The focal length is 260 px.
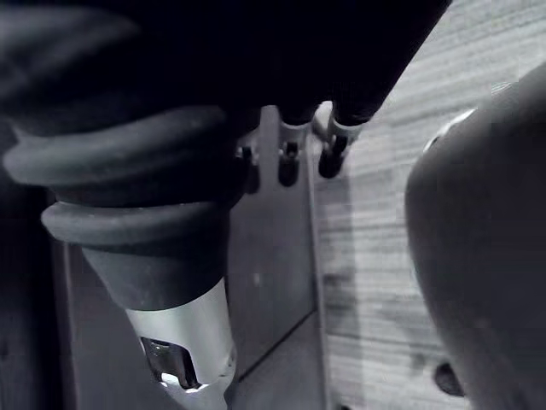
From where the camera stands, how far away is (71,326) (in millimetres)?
123

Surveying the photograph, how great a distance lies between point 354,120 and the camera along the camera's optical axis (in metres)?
0.122

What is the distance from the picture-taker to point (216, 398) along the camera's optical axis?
0.268 ft

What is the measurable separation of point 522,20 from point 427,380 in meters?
0.692

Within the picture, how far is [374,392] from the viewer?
23.23 inches

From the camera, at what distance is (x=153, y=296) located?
68mm

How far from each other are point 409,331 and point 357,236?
0.735 ft

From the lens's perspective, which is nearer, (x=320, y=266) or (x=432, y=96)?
(x=432, y=96)

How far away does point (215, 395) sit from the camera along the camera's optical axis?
0.081 m

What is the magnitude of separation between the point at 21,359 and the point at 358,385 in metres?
0.688

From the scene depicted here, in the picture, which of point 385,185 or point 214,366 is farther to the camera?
point 385,185

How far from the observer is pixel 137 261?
0.206 ft

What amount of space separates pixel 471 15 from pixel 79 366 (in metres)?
0.726

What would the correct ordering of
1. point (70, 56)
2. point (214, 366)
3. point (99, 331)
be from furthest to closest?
point (99, 331) > point (214, 366) > point (70, 56)

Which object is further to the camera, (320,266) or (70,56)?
(320,266)

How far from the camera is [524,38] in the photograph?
426 millimetres

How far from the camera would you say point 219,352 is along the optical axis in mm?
81

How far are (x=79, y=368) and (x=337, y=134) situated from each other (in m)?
0.180

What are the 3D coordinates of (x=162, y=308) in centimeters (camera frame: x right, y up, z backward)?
(-2.8, -2.5, -6.9)

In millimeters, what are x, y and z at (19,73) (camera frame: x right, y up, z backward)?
(-36, 21, -37)

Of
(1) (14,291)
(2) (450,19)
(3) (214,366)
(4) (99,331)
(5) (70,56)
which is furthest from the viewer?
(2) (450,19)

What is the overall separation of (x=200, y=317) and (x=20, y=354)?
0.303 feet

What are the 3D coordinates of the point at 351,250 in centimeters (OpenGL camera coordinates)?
(19.8, -8.3, -60.8)
